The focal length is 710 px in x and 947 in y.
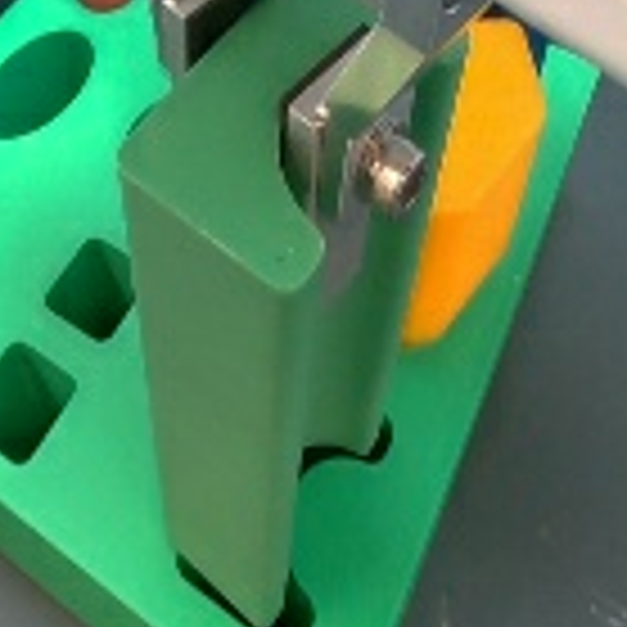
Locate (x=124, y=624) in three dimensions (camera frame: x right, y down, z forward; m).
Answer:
(-0.054, 0.066, 0.191)

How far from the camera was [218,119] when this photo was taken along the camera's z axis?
11.9cm

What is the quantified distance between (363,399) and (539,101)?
0.252 feet

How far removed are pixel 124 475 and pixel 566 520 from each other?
0.15 m

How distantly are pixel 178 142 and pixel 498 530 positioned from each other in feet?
0.58

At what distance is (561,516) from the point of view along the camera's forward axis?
0.25 meters

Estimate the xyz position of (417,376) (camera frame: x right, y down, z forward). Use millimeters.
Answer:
(31, 14, 215)

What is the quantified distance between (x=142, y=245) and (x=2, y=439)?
0.433 feet

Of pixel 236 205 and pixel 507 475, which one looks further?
pixel 507 475

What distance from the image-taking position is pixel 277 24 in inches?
5.15

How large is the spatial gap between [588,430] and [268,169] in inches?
7.70

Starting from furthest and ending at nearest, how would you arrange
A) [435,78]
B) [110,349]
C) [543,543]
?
[543,543], [110,349], [435,78]

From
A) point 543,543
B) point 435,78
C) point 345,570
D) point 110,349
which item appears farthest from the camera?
point 543,543

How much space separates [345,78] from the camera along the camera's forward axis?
0.12 meters

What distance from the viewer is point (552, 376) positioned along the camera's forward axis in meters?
0.28

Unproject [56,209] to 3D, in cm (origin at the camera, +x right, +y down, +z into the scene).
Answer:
(-9.1, -2.8, 24.3)

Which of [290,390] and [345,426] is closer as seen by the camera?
[290,390]

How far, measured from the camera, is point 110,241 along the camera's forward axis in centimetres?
23.6

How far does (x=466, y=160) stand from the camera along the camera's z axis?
18.7 centimetres

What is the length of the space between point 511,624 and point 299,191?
0.16 m

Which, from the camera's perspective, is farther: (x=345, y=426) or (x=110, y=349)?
(x=110, y=349)

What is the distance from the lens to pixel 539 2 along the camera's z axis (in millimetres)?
74

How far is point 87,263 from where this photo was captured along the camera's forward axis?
0.24 metres
